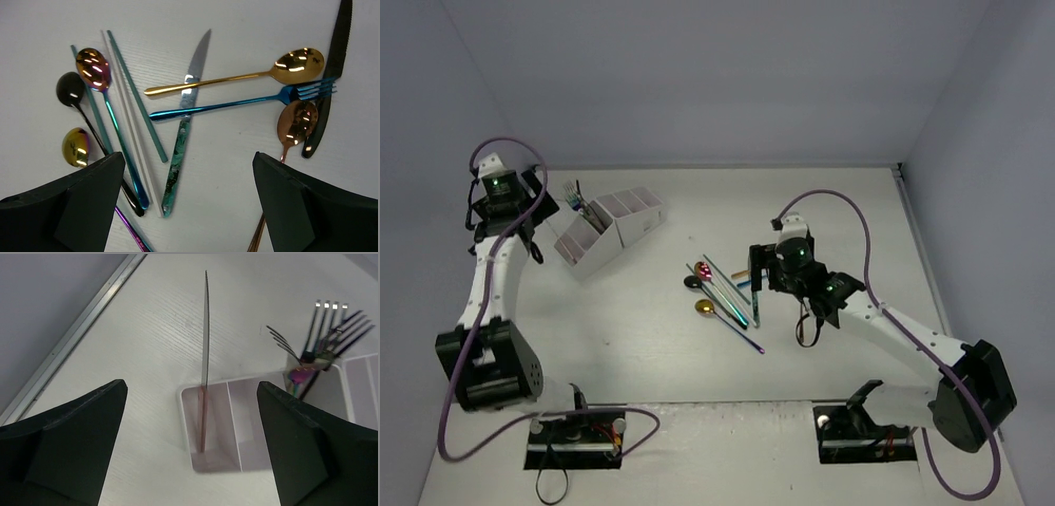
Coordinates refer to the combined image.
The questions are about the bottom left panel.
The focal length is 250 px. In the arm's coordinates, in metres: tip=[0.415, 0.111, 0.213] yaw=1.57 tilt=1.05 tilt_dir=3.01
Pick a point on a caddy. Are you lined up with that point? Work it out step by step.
Caddy: pixel (223, 420)
Where the gripper would land if lowered vertically: (167, 390)
Offset right in the picture ≈ 0.057 m
Offset up in the picture ≈ -0.033 m
Picture right, in the arm's axes = (cos(yaw), sin(yaw)) = (cos(1.57), sin(1.57)) = (0.001, 1.000)
Picture up, in the arm's axes = (-sin(yaw), cos(yaw)) = (-1.000, 0.001)
Move = offset right × picture right + offset up × picture up = 0.057 × (0.001, 1.000) + (-0.033) × (-1.000, 0.001) = (0.033, 0.057) m
Target = tip + move = (0.415, 0.111) + (0.033, 0.057) = (0.448, 0.168) m
Length of the move = √(0.033² + 0.057²) = 0.066 m
Lined up (within 0.02 m)? 0.066 ≥ 0.02, so no
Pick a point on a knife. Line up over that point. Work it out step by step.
Knife: pixel (204, 327)
Where the gripper would land if lowered vertically: (167, 390)
Offset right in the picture ≈ 0.050 m
Offset up in the picture ≈ 0.087 m
Picture right, in the arm's axes = (cos(yaw), sin(yaw)) = (cos(1.57), sin(1.57)) = (0.001, 1.000)
Picture up, in the arm's axes = (-sin(yaw), cos(yaw)) = (-1.000, 0.001)
Move = offset right × picture right + offset up × picture up = 0.050 × (0.001, 1.000) + 0.087 × (-1.000, 0.001) = (-0.087, 0.050) m
Target = tip + move = (0.415, 0.111) + (-0.087, 0.050) = (0.328, 0.161) m
Length of the move = √((-0.087)² + 0.050²) = 0.100 m
Lined up already (within 0.02 m)? 0.100 ≥ 0.02, so no
